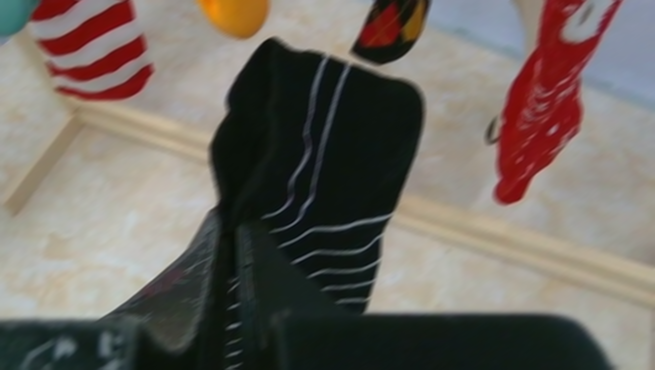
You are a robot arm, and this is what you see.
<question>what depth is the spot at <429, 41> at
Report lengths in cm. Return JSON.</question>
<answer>{"estimate_cm": 63.1}</answer>
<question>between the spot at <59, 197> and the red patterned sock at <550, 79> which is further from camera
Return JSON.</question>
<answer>{"estimate": "spot at <59, 197>"}</answer>
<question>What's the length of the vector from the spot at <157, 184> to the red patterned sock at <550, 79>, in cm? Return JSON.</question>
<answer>{"estimate_cm": 41.2}</answer>
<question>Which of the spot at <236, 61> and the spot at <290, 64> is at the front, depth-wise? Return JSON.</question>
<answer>{"estimate": "spot at <290, 64>"}</answer>
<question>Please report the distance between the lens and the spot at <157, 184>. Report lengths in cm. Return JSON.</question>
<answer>{"estimate_cm": 54.3}</answer>
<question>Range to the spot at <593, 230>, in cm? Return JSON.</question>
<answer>{"estimate_cm": 49.9}</answer>
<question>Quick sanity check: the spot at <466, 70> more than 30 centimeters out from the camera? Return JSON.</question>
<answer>{"estimate": true}</answer>
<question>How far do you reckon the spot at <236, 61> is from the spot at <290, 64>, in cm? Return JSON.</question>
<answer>{"estimate_cm": 50.2}</answer>
